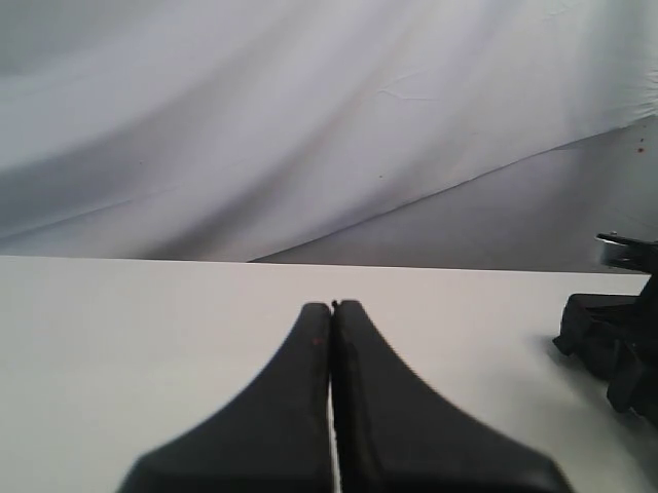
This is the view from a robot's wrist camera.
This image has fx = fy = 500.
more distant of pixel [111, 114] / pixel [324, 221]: Pixel [324, 221]
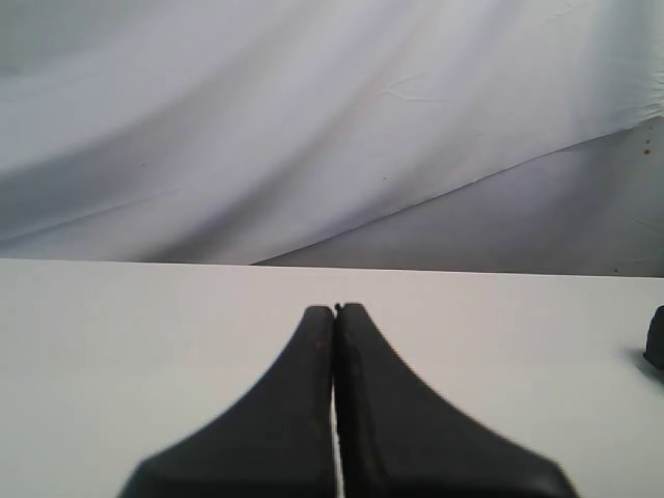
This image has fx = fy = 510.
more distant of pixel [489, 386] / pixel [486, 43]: Pixel [486, 43]
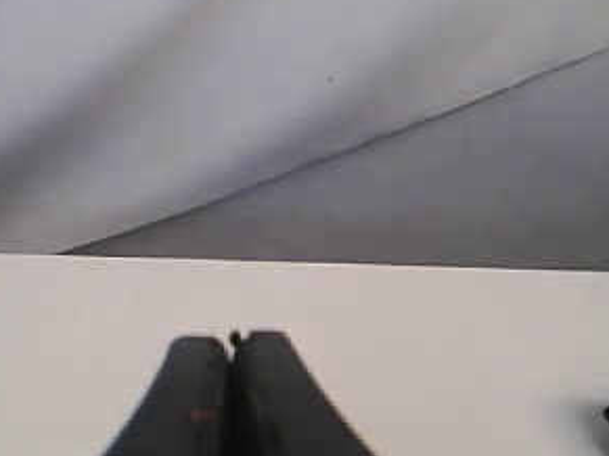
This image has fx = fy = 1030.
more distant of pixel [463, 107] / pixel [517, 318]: Pixel [463, 107]
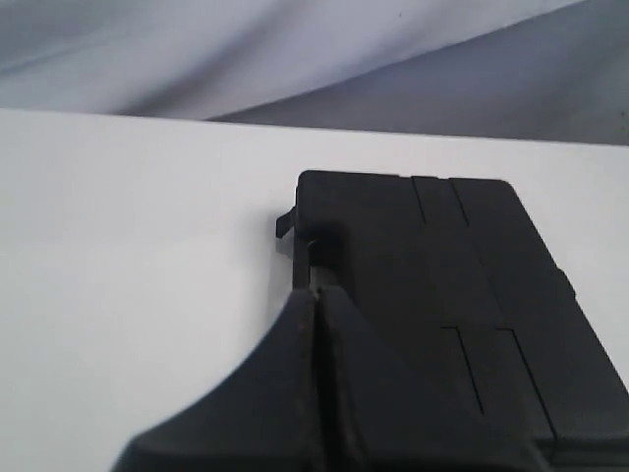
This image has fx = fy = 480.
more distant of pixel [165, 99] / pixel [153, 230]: Pixel [165, 99]
